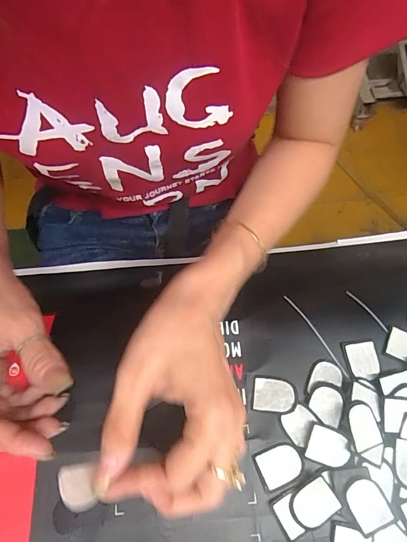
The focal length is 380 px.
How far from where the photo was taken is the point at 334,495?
26.6 cm

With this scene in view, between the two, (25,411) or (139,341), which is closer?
(139,341)

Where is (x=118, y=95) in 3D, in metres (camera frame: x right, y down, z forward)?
(-0.055, -0.113, 0.244)

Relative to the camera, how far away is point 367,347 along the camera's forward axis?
1.021 ft

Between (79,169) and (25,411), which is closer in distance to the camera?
(25,411)

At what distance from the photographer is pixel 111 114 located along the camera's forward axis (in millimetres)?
254

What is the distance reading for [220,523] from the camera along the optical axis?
0.27 metres

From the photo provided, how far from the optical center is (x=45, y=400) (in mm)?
258

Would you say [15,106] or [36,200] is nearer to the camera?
[15,106]

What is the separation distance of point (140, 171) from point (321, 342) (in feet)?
0.69

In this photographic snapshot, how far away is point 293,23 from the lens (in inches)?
9.02

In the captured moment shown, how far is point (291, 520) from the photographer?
26.4 centimetres

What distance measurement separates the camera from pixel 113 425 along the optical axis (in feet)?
0.66

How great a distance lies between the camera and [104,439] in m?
0.20

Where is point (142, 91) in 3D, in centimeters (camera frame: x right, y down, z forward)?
(-4.0, -11.7, 24.6)

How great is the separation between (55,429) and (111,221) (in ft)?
0.83

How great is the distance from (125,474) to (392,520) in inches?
7.51

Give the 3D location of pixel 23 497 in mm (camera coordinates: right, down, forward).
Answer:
(-129, 162, 270)

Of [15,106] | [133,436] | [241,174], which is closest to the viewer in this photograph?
[133,436]

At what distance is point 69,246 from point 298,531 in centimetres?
36.4

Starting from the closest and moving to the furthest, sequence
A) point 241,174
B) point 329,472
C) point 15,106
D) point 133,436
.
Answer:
point 133,436 → point 15,106 → point 329,472 → point 241,174

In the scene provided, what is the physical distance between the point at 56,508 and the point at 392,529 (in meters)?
0.23

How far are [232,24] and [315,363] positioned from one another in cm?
24.8
